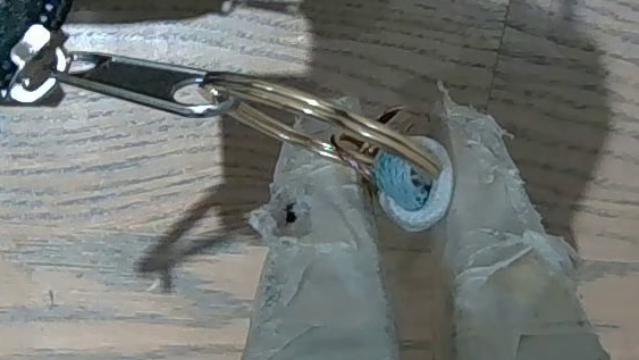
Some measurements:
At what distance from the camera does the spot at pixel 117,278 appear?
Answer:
The depth is 29.8 centimetres.
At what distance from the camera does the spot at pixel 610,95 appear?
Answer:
The depth is 29.8 centimetres.
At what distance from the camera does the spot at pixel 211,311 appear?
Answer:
The depth is 31.0 centimetres.
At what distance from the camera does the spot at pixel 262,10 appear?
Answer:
The depth is 26.7 centimetres.
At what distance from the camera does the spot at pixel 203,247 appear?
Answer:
The depth is 29.9 centimetres.
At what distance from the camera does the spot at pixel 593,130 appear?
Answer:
The depth is 30.2 centimetres.
